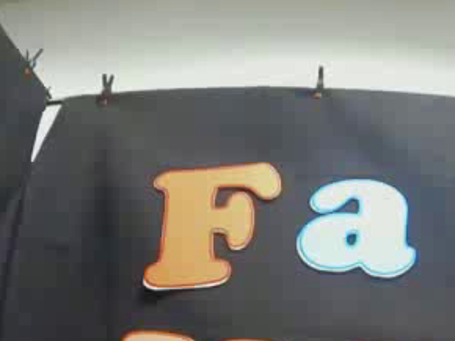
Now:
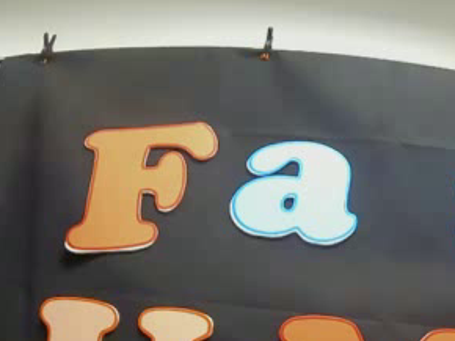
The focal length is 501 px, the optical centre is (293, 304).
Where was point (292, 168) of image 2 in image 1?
[353, 206]
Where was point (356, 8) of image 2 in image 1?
[395, 36]
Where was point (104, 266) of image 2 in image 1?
[181, 302]
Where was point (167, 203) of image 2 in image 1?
[237, 241]
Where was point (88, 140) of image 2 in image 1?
[157, 181]
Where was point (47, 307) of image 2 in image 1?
[128, 340]
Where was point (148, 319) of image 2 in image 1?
out of view
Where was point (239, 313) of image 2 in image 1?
out of view
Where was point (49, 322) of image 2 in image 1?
out of view
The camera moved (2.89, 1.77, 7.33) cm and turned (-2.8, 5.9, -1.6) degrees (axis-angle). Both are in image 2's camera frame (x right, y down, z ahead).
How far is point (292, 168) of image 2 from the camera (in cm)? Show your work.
Match in image 1: (353, 206)
Lens distortion: too large to triangulate
Depth ≈ 92.5 cm
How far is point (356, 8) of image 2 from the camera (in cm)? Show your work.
Match in image 1: (395, 36)
Lens distortion: too large to triangulate
Depth ≈ 203.0 cm
